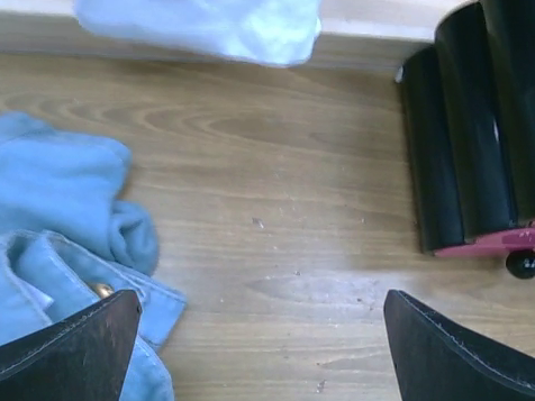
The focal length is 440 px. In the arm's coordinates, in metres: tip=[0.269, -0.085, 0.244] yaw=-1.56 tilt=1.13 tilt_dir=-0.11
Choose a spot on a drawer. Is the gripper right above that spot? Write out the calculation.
Drawer: pixel (8, 9)
Spot straight below the gripper: (204, 332)
Error right in the image: about -0.161 m
Error up in the image: about 0.237 m
Image right, in the arm's axes = (cos(yaw), sin(yaw)) = (cos(-1.56), sin(-1.56)) = (0.011, -1.000)
Image up, in the arm's axes = (-sin(yaw), cos(yaw)) = (1.000, 0.011)
Move = error right * image right + error up * image up = -0.161 * (0.011, -1.000) + 0.237 * (1.000, 0.011) = (0.235, 0.164) m
Target = tip + move = (0.269, -0.085) + (0.235, 0.164) = (0.504, 0.079) m
Distance to move = sqrt(0.235^2 + 0.164^2) = 0.287 m
Lined up (within 0.02 m)? 0.287 >= 0.02, so no
